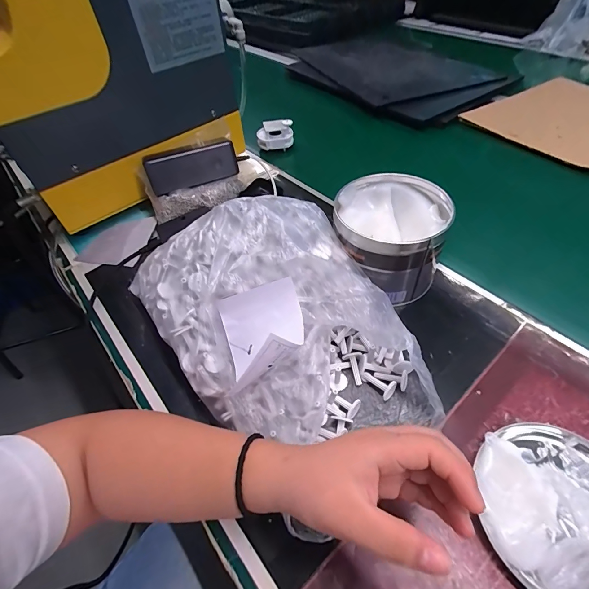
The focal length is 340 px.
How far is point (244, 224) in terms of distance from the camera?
340 mm

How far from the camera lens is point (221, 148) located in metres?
0.491

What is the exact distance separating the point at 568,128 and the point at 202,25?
702mm

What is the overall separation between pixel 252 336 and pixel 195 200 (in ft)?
0.862

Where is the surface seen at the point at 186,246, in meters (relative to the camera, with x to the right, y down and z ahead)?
(-0.110, -0.049, 0.347)

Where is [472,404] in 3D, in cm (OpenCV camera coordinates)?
(17.1, 10.6, 32.6)

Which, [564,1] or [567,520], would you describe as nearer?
[567,520]

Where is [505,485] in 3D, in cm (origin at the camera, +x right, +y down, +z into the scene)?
(16.5, 14.9, 26.5)

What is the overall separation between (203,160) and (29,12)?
0.831ft

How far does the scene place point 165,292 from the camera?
342mm

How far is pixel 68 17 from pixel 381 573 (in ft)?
2.066

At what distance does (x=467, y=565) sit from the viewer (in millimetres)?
251

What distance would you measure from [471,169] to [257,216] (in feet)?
1.791

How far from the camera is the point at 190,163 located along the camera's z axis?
1.584ft

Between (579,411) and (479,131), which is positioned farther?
(479,131)

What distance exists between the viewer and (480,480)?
276 mm

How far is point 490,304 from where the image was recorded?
0.399 m

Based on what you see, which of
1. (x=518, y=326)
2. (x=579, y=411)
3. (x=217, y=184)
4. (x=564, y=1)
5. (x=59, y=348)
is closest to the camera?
(x=579, y=411)

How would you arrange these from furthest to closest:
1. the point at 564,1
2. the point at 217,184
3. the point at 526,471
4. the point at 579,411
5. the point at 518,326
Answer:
the point at 564,1 → the point at 217,184 → the point at 518,326 → the point at 579,411 → the point at 526,471

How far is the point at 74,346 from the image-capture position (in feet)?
4.177

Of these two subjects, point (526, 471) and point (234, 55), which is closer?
point (526, 471)

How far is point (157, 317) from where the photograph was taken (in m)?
0.354
